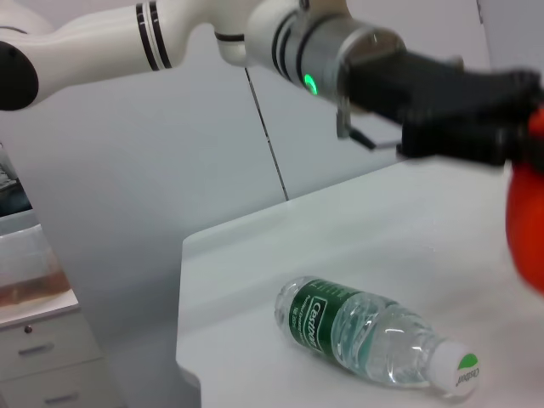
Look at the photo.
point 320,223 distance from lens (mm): 759
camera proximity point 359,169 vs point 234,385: point 234,385
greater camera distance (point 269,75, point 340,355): point 269,75
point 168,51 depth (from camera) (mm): 453
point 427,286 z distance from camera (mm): 506
